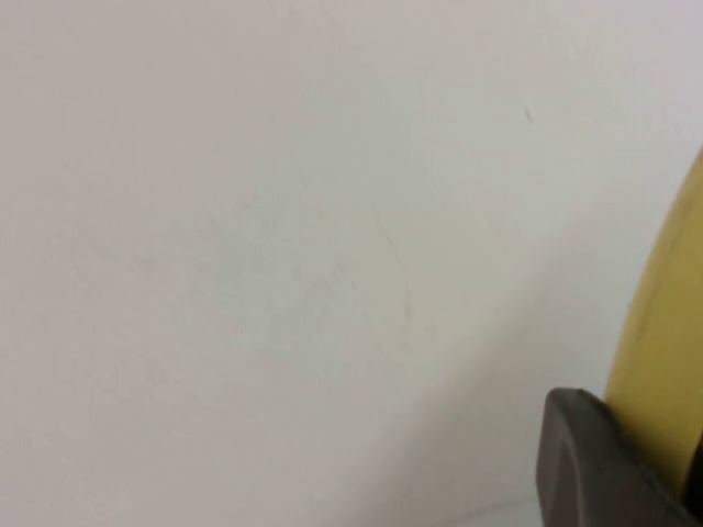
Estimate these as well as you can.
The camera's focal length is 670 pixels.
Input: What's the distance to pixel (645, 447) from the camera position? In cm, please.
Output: 9.6 centimetres
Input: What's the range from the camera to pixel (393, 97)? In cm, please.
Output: 24.7 centimetres
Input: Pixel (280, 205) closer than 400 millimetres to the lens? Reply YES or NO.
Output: YES
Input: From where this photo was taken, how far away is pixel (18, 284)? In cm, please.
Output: 21.5 centimetres
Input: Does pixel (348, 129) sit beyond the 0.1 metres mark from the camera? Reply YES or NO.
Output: YES
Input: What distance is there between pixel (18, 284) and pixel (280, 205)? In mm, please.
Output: 88 millimetres
